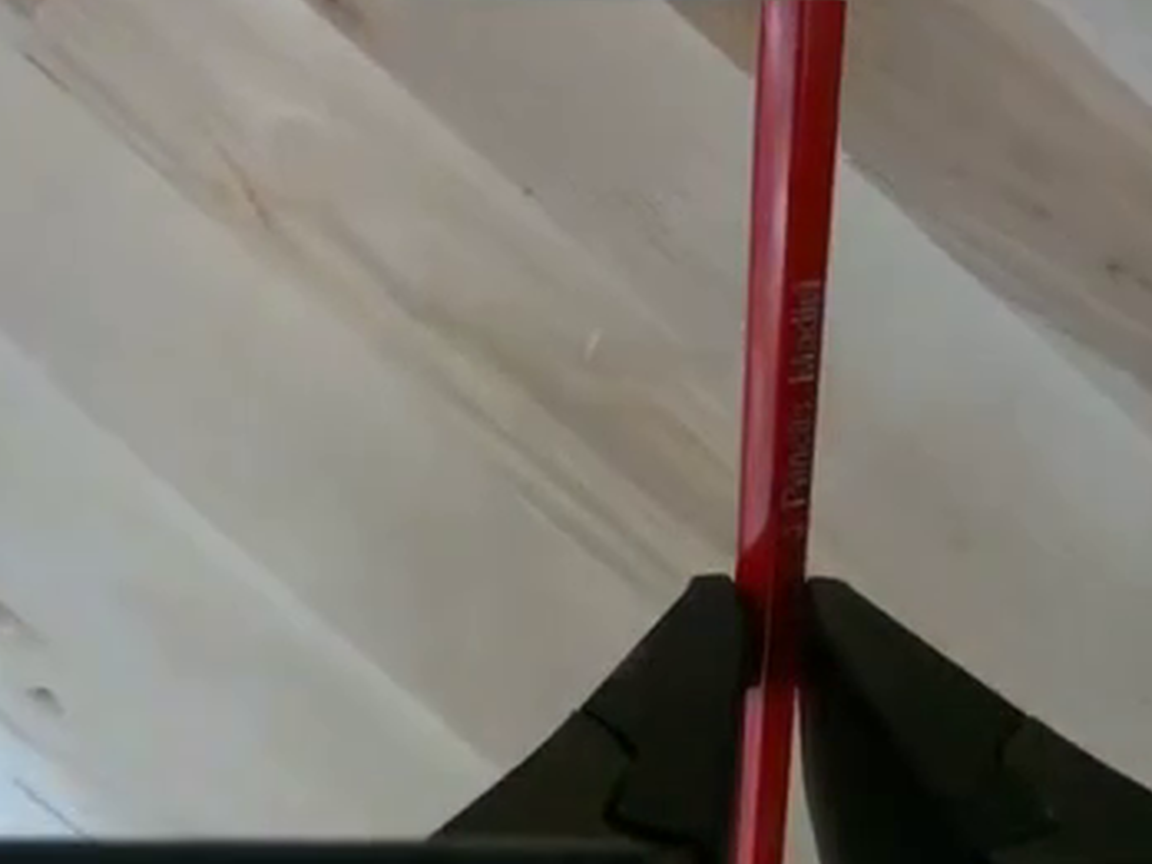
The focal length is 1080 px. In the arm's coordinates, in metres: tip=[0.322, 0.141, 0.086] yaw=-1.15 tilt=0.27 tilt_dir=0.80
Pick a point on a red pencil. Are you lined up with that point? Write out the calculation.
Red pencil: at (779, 405)
Where the gripper would land: (797, 494)
Gap right in the image ≈ -0.001 m
Gap up in the image ≈ 0.023 m
Image right, in the arm's axes = (cos(yaw), sin(yaw)) = (cos(-1.15), sin(-1.15)) = (0.408, -0.913)
Image up, in the arm's axes = (-sin(yaw), cos(yaw)) = (0.913, 0.408)
Move = gap right × image right + gap up × image up = -0.001 × (0.408, -0.913) + 0.023 × (0.913, 0.408) = (0.021, 0.010) m
Goal = tip + move = (0.322, 0.141) + (0.021, 0.010) = (0.343, 0.151) m
Length of the move = √(0.021² + 0.010²) = 0.023 m
Lined up (within 0.02 m)? 0.023 ≥ 0.02, so no
